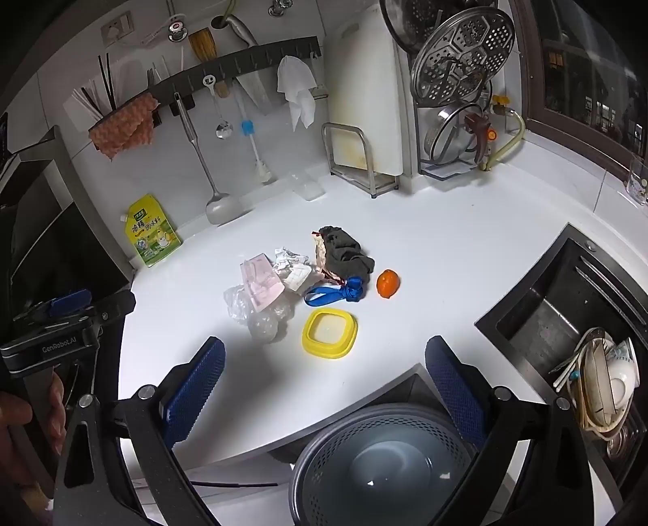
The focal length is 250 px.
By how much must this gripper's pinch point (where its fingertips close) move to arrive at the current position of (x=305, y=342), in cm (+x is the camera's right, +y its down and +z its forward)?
(-2.6, 5.0, 18.9)

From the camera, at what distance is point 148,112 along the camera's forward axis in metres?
0.333

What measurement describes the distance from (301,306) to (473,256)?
30.0cm

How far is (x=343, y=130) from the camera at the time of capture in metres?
0.535

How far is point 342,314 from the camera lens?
0.333 metres

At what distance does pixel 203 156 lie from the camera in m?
0.523

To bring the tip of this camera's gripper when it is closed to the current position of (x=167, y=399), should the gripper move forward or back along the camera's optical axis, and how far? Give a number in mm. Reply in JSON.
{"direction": "back", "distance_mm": 62}

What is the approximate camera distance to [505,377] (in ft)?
0.745

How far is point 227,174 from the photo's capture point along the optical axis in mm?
587

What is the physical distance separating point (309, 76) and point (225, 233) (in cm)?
44.7

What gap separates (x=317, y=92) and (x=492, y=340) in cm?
65.3

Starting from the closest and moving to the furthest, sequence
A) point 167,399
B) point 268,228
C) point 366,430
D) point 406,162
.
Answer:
point 167,399 < point 366,430 < point 406,162 < point 268,228

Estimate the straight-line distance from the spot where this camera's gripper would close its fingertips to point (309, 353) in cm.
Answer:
20.0

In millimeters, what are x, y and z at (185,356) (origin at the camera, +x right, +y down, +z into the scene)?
(-228, 132, 347)

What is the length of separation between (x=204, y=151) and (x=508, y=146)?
2.598 feet

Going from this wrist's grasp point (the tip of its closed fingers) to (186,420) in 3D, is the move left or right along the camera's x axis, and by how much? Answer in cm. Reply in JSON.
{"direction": "left", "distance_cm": 5.3}

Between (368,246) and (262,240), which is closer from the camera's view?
(368,246)

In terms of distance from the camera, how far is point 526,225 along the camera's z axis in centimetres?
39.8

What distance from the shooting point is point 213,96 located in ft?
1.407

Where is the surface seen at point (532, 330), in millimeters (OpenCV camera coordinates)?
(342, 90, 298)

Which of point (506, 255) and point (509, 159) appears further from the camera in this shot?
point (509, 159)

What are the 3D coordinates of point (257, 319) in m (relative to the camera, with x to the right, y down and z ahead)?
(-0.091, 0.059, 0.327)

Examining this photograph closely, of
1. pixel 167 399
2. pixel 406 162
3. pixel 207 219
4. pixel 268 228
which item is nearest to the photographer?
pixel 167 399

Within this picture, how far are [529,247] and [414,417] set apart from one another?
0.371m

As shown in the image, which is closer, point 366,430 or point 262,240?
point 366,430

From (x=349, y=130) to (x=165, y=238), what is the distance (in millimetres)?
545

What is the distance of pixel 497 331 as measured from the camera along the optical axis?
27.3 cm
